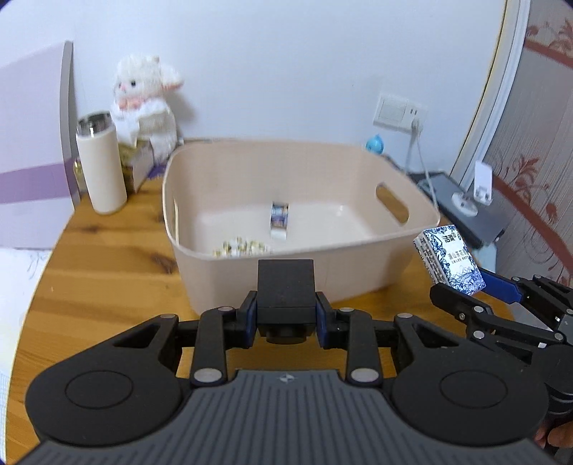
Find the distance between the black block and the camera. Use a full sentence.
The distance between the lens and the black block is 13.3 centimetres.
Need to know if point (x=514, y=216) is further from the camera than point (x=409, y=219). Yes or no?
Yes
